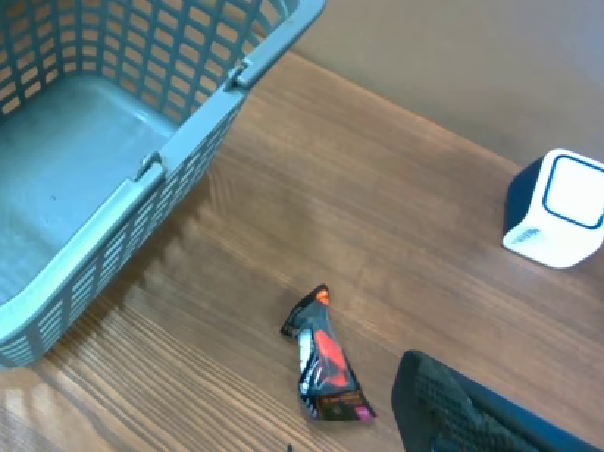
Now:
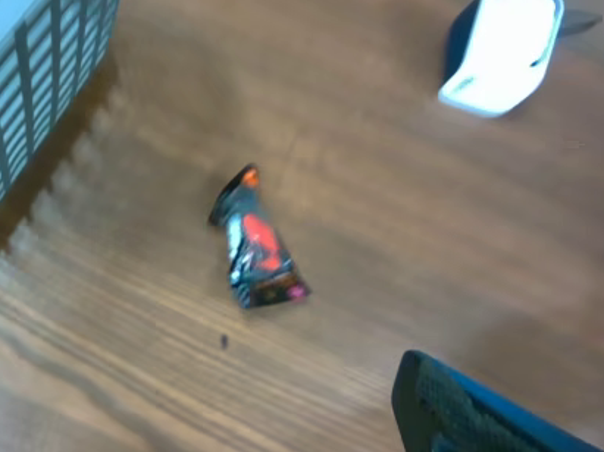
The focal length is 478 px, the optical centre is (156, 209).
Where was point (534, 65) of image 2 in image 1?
[592, 228]
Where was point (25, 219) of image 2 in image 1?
[117, 306]
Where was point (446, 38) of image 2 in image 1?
[506, 193]
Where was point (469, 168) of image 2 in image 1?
[533, 315]
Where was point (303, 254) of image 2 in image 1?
[368, 376]
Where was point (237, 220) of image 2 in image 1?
[308, 334]
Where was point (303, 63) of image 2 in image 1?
[373, 200]
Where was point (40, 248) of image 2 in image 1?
[127, 335]
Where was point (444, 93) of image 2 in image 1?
[507, 240]
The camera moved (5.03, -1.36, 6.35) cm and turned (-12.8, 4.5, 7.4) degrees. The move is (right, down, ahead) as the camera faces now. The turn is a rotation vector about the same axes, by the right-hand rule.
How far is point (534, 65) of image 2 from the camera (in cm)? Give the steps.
Same point in image 1: (592, 228)
Lens distortion: too large to triangulate
Estimated depth ≈ 52.7 cm
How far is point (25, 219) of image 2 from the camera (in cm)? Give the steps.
Same point in image 1: (117, 306)
Lens distortion: small
With the camera's turn undone = (117, 306) rotated by (12.8, -4.5, -7.4) degrees = (86, 205)
Parallax in x = 86 - 25 = 61 px
Pixels from centre = 86 - 156 = -70 px
Depth = (focal length * move right - pixels from centre * move ahead) / parallax = (478 * 5.03 - (-70) * 6.35) / 61 = (2404.34 - (-444.5)) / 61 = 2848.84 / 61 = 46.7 cm
